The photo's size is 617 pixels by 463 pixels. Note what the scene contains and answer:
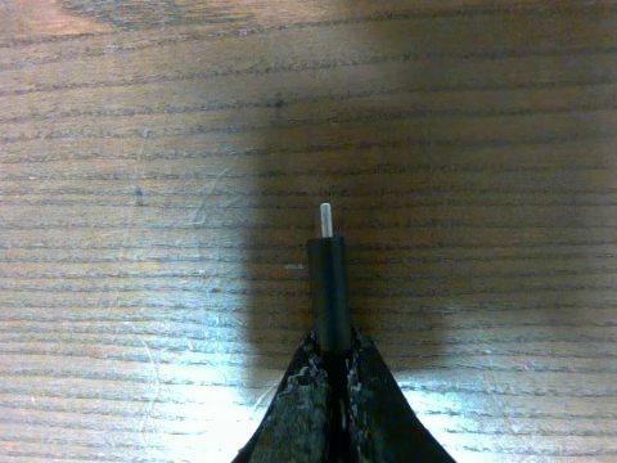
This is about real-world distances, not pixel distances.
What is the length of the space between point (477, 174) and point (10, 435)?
135 mm

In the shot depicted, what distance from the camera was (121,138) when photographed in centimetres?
9.4

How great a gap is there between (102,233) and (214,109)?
4.0cm

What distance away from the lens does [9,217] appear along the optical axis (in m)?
0.10

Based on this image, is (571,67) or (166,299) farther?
(166,299)

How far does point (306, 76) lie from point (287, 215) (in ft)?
0.10

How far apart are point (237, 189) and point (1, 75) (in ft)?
0.19

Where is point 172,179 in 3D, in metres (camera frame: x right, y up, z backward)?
(-0.030, 0.012, -0.094)

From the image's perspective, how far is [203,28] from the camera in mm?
87

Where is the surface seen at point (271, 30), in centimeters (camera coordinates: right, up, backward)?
(-0.7, 4.1, -8.5)

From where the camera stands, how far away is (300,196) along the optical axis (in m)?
0.09

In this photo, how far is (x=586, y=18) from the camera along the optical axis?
7.6 cm

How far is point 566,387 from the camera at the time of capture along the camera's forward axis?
0.09 meters

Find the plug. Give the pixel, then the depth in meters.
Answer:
(329, 286), 0.085 meters

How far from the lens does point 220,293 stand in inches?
3.85

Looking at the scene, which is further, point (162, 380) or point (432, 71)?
point (162, 380)

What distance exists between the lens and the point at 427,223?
8.8 cm
